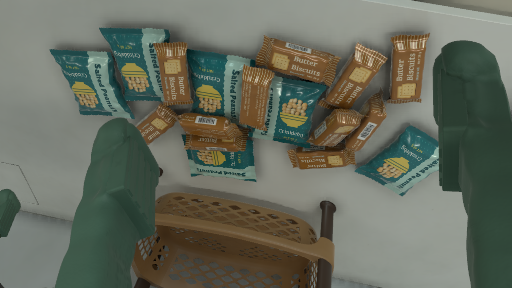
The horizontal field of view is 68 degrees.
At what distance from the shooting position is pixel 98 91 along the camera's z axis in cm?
63.1

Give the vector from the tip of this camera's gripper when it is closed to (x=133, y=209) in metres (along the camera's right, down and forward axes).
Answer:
(-0.045, 0.029, -0.022)

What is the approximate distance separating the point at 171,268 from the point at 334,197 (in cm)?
45.9

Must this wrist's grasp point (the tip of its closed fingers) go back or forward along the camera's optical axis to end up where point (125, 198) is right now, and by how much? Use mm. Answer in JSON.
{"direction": "back", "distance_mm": 25}

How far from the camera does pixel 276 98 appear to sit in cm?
57.5

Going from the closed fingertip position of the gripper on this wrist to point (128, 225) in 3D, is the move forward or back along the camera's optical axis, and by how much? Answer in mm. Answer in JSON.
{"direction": "back", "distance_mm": 23}

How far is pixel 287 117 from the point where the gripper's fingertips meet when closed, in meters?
0.464

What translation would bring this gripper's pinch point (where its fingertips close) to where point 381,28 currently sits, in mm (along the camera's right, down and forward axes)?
(157, -143, 364)

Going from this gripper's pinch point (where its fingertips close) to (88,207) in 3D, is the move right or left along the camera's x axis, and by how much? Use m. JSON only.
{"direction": "left", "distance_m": 0.056}

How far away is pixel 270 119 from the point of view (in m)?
0.606

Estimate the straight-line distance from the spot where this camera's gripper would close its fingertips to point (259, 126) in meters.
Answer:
0.451

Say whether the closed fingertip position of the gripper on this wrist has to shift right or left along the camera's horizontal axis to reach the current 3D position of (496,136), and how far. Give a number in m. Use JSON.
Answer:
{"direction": "right", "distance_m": 0.045}

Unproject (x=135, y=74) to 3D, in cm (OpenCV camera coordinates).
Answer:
(-18.9, -10.9, 59.2)

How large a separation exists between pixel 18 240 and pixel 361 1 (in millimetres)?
970

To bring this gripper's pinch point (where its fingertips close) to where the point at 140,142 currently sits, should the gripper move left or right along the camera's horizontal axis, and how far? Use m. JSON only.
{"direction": "left", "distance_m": 0.050}

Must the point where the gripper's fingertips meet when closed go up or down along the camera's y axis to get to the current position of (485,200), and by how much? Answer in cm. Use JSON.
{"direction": "down", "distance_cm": 2.0}

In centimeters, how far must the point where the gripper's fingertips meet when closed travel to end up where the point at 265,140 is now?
54.0

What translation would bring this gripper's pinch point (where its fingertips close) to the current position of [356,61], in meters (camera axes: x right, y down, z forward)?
(0.127, -0.102, 0.375)

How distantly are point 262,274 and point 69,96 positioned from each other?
0.605 m

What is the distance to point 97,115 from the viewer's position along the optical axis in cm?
70.9
